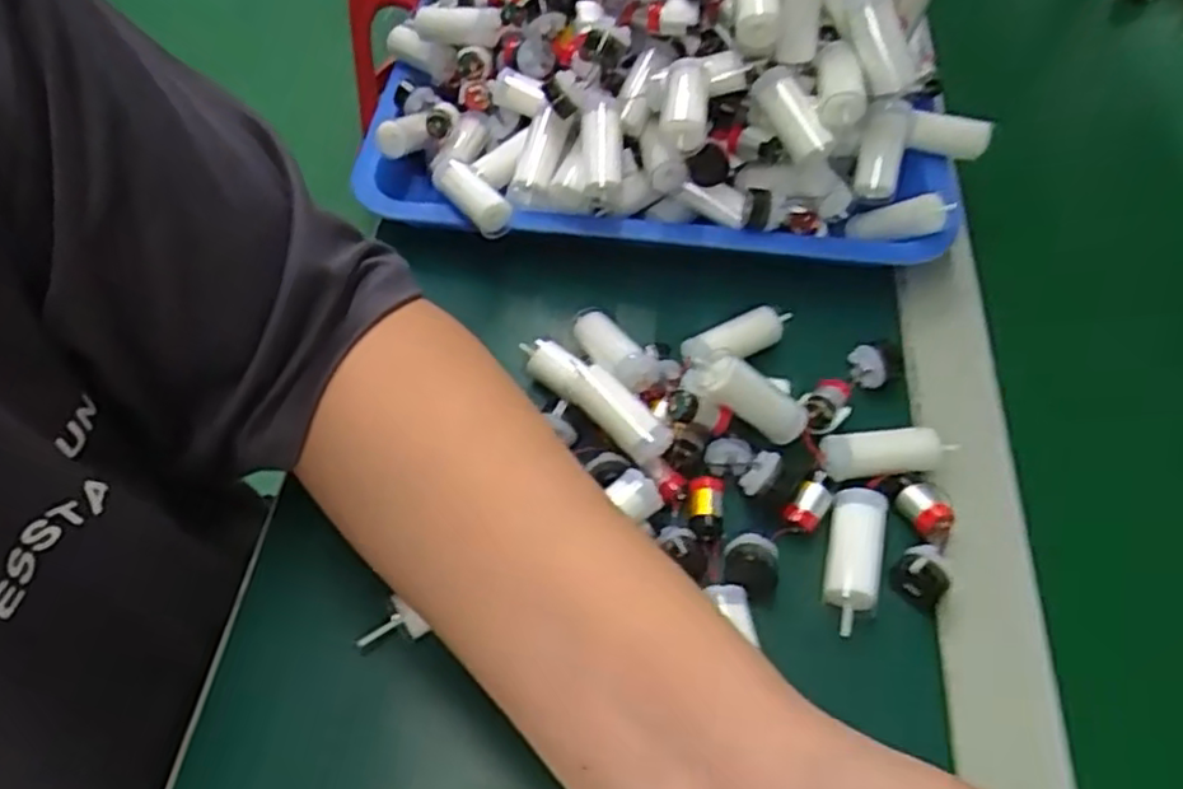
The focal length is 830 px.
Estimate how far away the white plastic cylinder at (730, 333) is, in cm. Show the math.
Opposite edges: (687, 361), (790, 313)
Actual size ≈ 5.7 cm
Size in pixels = √((790 - 687)² + (361 - 313)²) = 114 px
Distance from the camera = focal length × actual size / size in pixels = 830 × 5.7 / 114 = 41.5 cm
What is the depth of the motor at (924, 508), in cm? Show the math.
Opposite edges: (903, 485), (947, 534)
Actual size ≈ 2.8 cm
Size in pixels = √((947 - 903)² + (534 - 485)²) = 66 px
Distance from the camera = focal length × actual size / size in pixels = 830 × 2.8 / 66 = 35.2 cm
